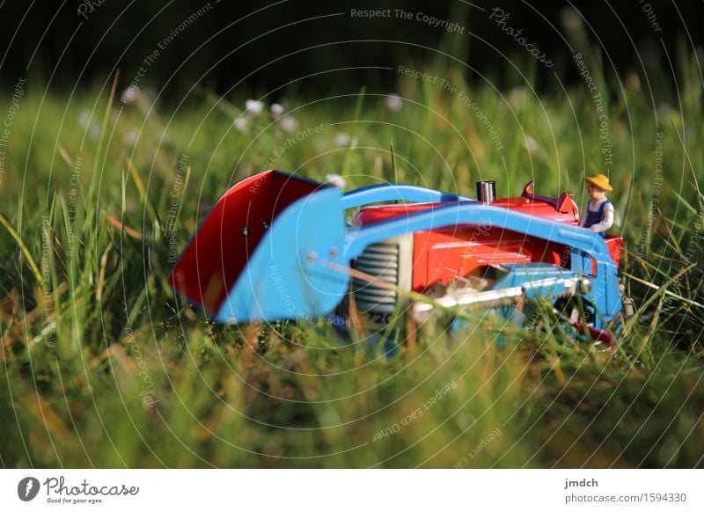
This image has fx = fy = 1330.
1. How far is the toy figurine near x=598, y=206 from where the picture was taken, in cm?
About 57.3 centimeters.
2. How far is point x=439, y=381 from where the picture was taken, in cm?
About 50.5 centimeters.
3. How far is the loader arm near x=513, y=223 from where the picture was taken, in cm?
About 54.2 centimeters.
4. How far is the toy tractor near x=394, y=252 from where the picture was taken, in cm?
About 53.8 centimeters.
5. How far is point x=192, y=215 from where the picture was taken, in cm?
About 68.4 centimeters.
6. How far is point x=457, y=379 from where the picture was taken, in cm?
About 50.1 centimeters.
